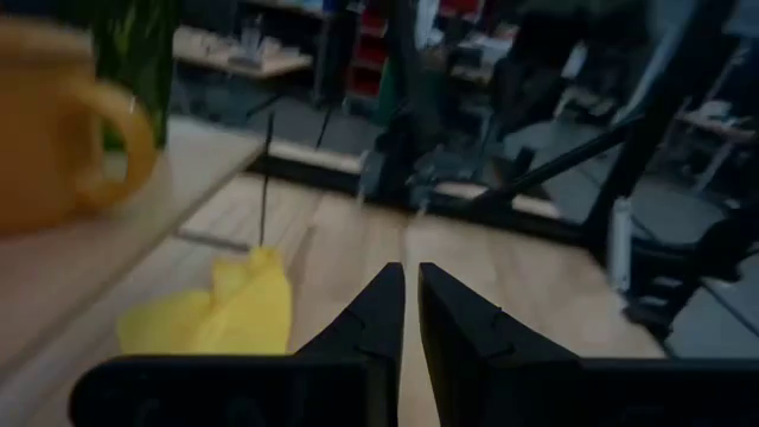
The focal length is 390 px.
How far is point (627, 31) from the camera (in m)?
0.37
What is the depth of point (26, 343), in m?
0.16
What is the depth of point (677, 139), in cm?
425.1
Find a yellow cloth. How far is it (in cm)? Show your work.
Position in the image: (228, 320)
Edge pixels: (152, 301), (291, 301)
Size in the image = 291 - 152 = 139 px
Physical size ≈ 12.2 cm
Distance from the camera = focal length · physical size / size in the image = 390 · 12.2 / 139 = 34.2 cm
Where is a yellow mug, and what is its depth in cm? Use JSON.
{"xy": [56, 187], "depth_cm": 20.9}
